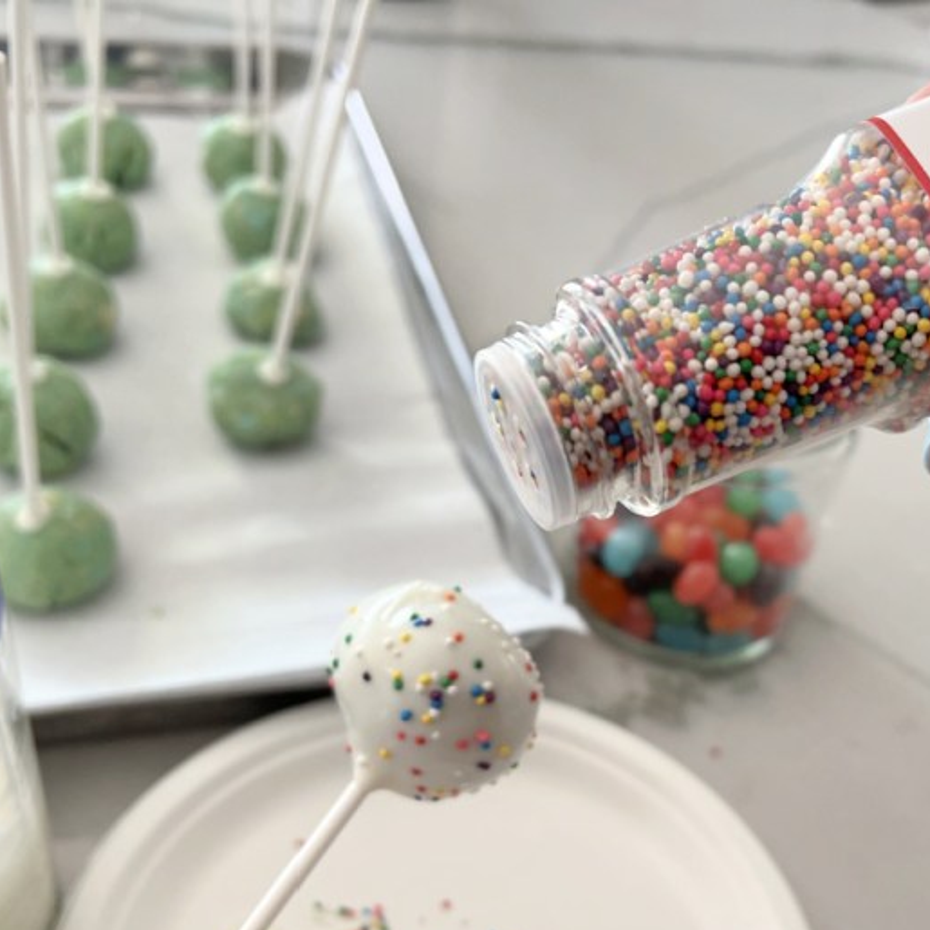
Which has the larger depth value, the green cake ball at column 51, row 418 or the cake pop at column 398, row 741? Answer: The green cake ball, I'd say.
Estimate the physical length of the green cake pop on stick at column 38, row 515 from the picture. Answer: Estimated 14.0 centimetres.
